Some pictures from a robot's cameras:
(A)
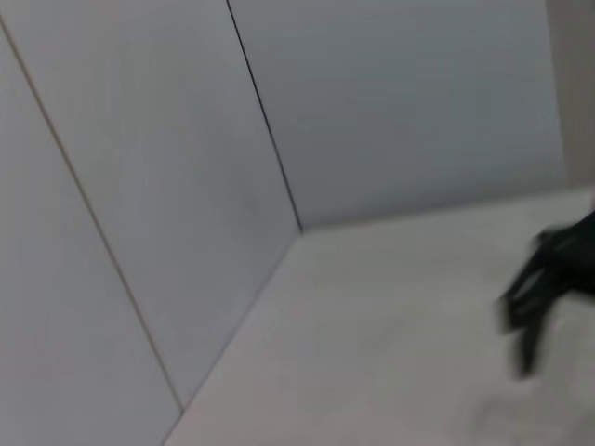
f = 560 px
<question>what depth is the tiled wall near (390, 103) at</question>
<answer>Approximately 75.6 centimetres.</answer>
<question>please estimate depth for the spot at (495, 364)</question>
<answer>Approximately 49.4 centimetres.</answer>
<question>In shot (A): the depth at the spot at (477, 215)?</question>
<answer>Approximately 73.4 centimetres.</answer>
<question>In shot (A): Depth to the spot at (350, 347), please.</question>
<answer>Approximately 56.3 centimetres.</answer>
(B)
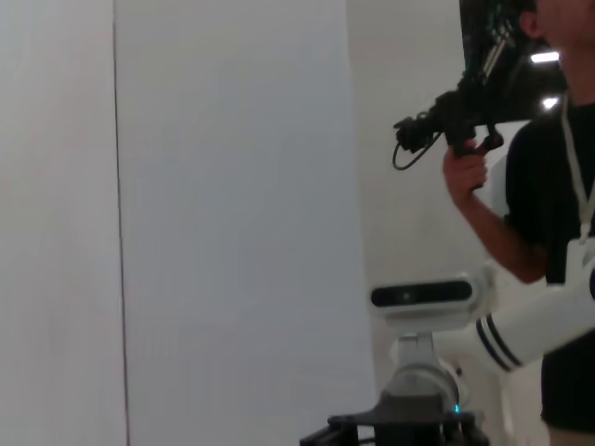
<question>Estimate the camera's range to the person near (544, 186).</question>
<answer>Approximately 98.3 centimetres.</answer>
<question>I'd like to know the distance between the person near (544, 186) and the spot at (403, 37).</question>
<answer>Approximately 90.8 centimetres.</answer>
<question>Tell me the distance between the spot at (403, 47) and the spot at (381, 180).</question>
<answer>Approximately 41.8 centimetres.</answer>
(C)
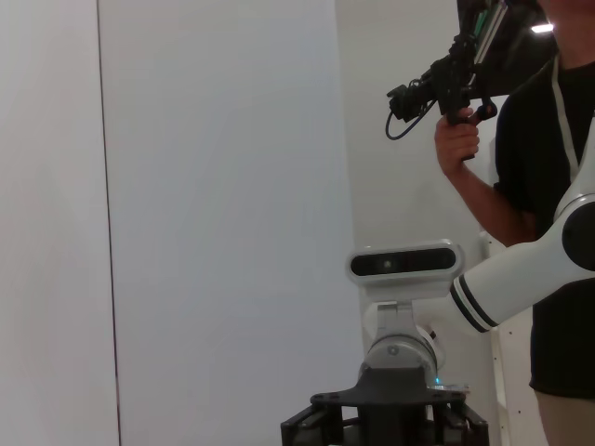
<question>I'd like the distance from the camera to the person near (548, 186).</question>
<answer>Approximately 93.7 centimetres.</answer>
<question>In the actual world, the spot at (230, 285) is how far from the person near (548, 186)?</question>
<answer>Approximately 54.4 centimetres.</answer>
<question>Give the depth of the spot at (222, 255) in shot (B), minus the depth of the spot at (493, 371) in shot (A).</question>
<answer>37.7 centimetres.</answer>
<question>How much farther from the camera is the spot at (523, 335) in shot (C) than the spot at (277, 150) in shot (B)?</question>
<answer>81.8 centimetres.</answer>
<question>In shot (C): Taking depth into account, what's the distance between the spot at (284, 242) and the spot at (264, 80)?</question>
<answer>Approximately 25.3 centimetres.</answer>
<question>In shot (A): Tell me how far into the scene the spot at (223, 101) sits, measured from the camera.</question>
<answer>Approximately 74.1 centimetres.</answer>
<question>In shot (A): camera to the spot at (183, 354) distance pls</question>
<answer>Approximately 57.2 centimetres.</answer>
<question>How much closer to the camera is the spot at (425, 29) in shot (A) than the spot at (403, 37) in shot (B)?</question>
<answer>102.7 centimetres.</answer>
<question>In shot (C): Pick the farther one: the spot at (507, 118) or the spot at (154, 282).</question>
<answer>The spot at (507, 118).</answer>
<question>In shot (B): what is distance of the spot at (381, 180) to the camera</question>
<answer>Approximately 167.4 centimetres.</answer>
